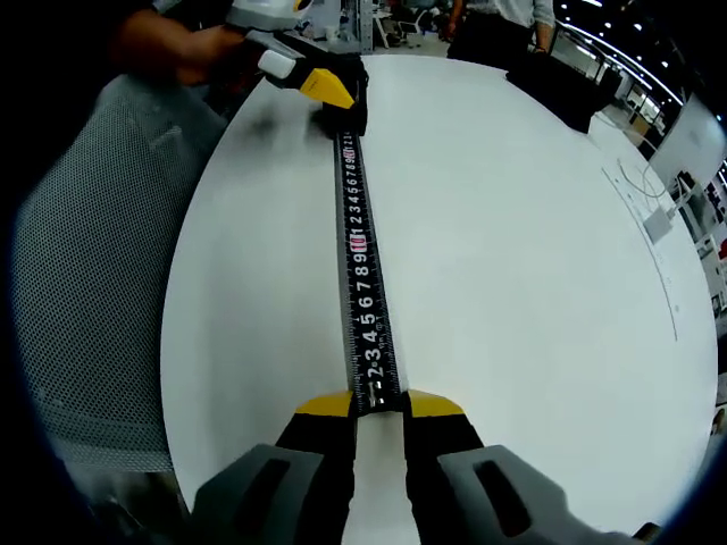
gripper opening for the black tape measure = 2.5 cm
